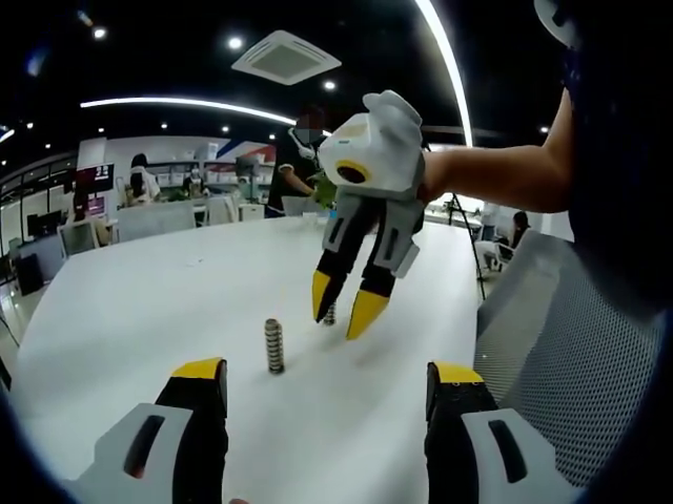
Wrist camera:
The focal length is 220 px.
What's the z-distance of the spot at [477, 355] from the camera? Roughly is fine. 26 centimetres
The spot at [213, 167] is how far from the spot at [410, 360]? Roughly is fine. 496 centimetres
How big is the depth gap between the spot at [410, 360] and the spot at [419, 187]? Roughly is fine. 3 centimetres
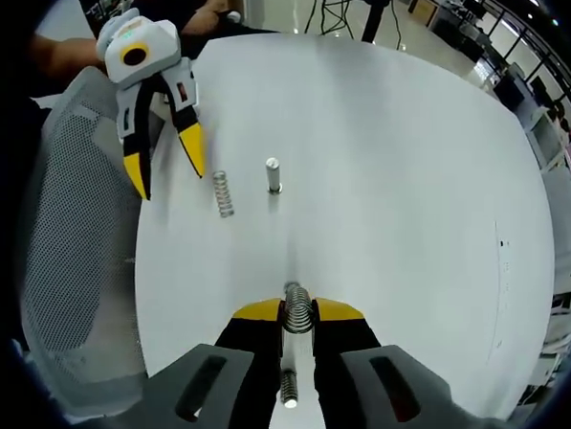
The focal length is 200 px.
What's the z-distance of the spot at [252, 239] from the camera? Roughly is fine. 21 centimetres
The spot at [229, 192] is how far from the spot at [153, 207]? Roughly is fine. 11 centimetres
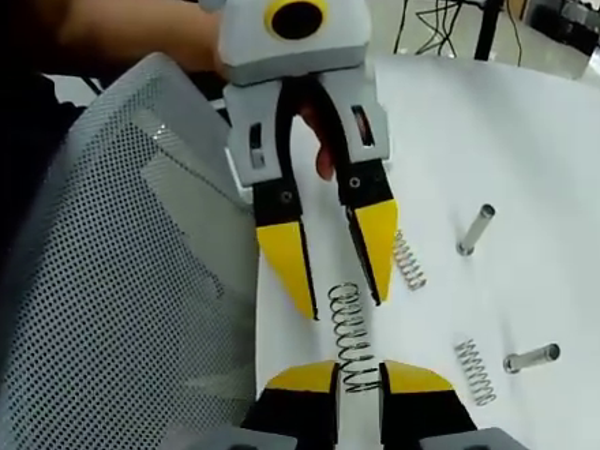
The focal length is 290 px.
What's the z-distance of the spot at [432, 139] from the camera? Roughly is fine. 30 centimetres
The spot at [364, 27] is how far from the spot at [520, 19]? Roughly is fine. 518 centimetres
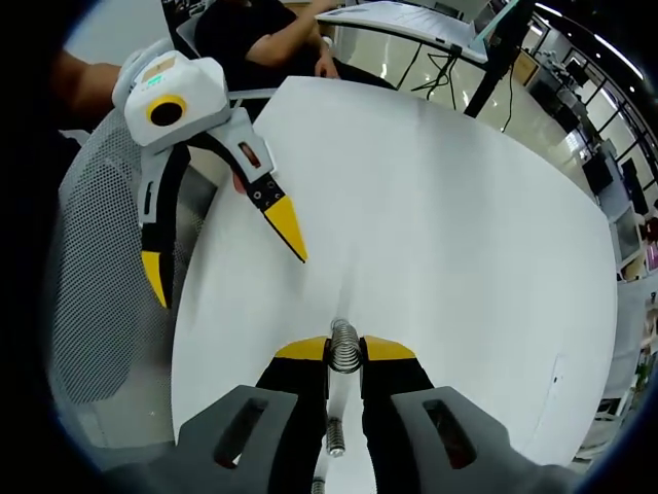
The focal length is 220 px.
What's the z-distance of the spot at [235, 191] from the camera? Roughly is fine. 24 centimetres
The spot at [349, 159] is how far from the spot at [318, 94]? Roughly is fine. 16 centimetres
